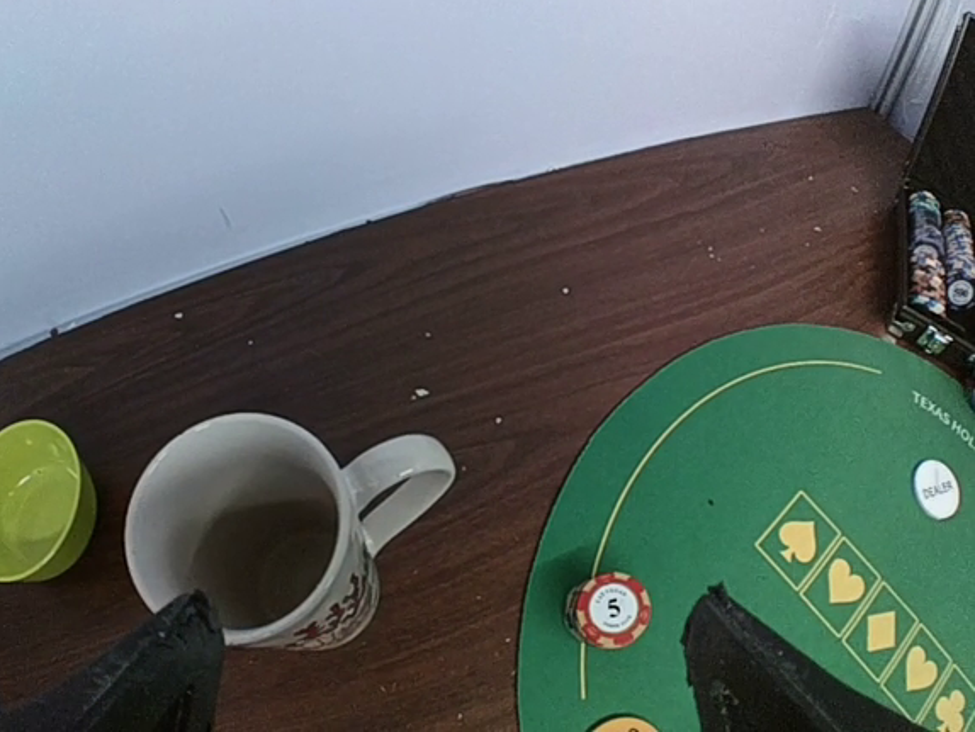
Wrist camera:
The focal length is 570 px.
(1) Is there a green bowl in this image?
Solution: Yes.
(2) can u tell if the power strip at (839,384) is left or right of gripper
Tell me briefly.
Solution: I don't see any power strip in this image.
(3) Where in the image do you see a mug, and how far from the camera (in cm)?
Solution: (253,529), 29.1 cm
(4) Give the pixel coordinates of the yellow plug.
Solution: I can't spot any yellow plug.
